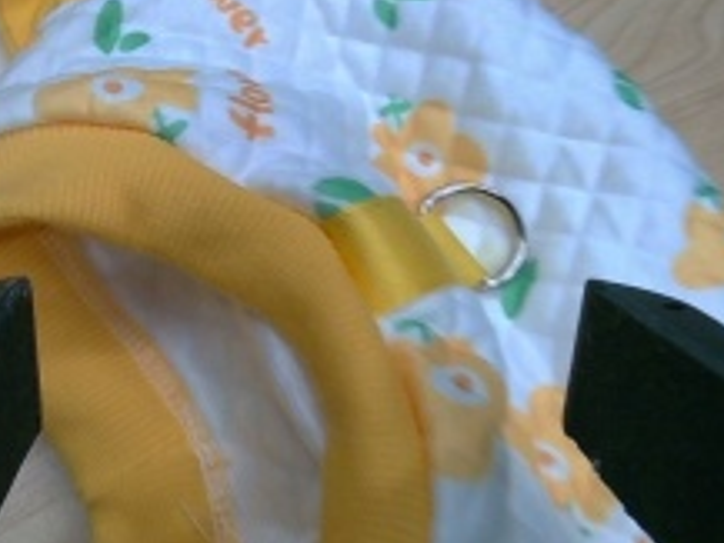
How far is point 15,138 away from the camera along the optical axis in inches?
4.89

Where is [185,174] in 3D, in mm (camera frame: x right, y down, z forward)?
(-31, -17, 124)

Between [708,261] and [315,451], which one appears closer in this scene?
[315,451]

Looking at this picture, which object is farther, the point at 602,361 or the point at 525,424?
the point at 525,424

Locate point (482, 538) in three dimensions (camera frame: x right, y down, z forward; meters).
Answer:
(0.016, 0.038, 0.106)

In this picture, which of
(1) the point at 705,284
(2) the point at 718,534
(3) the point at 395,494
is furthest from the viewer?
(1) the point at 705,284

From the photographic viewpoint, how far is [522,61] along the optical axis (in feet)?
0.554

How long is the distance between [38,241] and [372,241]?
0.213ft

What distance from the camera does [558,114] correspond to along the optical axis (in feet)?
0.554

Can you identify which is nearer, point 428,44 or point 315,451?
point 315,451

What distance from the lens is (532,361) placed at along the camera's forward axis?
0.161m

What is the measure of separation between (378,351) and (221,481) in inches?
1.65

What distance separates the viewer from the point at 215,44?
0.508 ft

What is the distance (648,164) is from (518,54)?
36 mm

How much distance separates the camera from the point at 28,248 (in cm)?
13.3

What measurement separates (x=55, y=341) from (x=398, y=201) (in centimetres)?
7.1

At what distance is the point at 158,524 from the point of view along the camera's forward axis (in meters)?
0.122

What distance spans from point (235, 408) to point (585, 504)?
0.227 feet

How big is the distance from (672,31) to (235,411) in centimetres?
17.8

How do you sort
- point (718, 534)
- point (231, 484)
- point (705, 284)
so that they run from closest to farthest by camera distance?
point (718, 534) → point (231, 484) → point (705, 284)

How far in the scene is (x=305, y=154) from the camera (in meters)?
0.134

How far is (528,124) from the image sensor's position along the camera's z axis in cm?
16.9

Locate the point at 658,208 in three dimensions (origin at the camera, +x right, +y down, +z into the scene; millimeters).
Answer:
(61, -13, 164)
